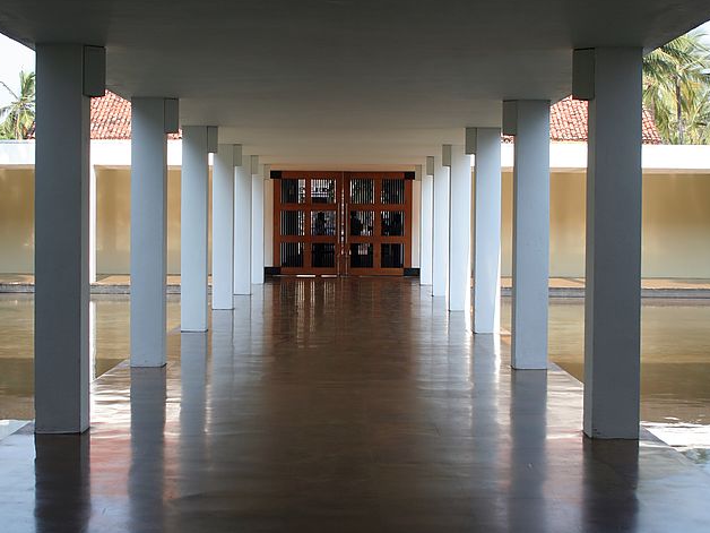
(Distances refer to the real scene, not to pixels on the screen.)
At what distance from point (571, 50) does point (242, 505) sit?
5212 millimetres

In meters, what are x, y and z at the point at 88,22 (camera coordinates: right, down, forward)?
(-2.09, -1.92, 8.12)

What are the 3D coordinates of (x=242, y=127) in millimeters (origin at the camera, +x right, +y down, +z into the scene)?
(-1893, -2339, 17419)

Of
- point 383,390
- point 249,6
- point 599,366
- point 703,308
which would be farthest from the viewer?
point 703,308

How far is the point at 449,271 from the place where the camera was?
69.8ft

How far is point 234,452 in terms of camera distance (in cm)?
816

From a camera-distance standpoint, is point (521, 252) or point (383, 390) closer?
point (383, 390)

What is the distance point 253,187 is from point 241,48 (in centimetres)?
1735

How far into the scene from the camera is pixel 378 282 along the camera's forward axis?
29.2m

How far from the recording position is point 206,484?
7139mm

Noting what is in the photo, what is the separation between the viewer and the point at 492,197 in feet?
55.2

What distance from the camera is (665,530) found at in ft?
20.4

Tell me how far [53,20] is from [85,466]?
346cm

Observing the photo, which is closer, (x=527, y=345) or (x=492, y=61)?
(x=492, y=61)

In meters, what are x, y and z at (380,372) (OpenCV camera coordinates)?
(0.30, 1.28, 12.45)

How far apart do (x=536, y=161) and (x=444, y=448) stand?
5863 mm

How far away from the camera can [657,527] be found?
20.5ft

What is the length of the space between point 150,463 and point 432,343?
26.5 feet

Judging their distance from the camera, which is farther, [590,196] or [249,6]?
[590,196]

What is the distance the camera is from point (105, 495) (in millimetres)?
6892

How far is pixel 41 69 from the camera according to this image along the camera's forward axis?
9.17m

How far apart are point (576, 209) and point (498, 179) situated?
1487 cm

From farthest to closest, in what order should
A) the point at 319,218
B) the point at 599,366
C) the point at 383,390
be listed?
the point at 319,218, the point at 383,390, the point at 599,366
